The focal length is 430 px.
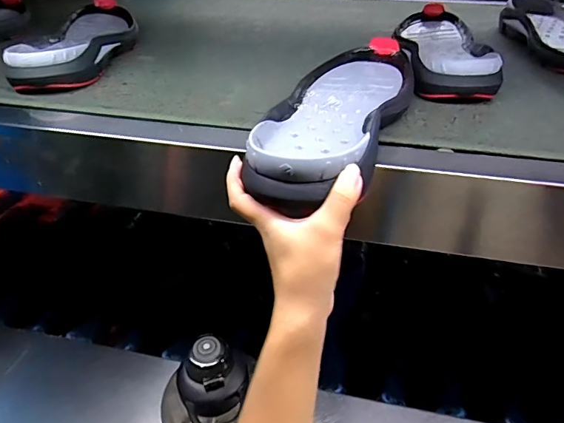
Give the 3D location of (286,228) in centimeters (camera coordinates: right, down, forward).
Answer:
(0.4, 1.2, 30.4)

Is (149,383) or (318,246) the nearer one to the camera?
(318,246)

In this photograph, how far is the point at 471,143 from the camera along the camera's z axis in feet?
1.400

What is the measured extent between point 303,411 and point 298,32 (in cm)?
64.5

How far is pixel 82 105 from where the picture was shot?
516 mm

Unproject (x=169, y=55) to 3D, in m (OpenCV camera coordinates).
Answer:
(-0.171, -0.240, 0.663)

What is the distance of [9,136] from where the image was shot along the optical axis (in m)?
0.481

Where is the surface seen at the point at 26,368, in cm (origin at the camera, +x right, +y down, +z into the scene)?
(-40.8, 25.1, 71.3)

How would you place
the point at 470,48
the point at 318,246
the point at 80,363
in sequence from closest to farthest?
the point at 318,246, the point at 470,48, the point at 80,363

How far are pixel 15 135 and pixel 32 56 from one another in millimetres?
108

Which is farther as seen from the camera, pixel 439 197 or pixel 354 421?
pixel 439 197

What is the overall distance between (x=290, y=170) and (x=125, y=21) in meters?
0.580

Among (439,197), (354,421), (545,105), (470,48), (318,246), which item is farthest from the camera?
(439,197)

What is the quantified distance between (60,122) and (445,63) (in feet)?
1.412

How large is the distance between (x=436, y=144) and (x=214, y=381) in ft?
1.090

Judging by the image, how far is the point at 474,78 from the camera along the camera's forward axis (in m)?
0.465

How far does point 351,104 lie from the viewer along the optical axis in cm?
44.7

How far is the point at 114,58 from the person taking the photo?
0.638 meters

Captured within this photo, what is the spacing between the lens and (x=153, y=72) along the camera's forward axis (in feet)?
1.976

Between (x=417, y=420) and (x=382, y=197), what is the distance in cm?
38.1

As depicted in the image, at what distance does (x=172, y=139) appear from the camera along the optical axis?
0.438 metres

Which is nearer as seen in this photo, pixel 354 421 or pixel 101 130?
pixel 101 130

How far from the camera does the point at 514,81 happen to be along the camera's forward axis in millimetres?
542
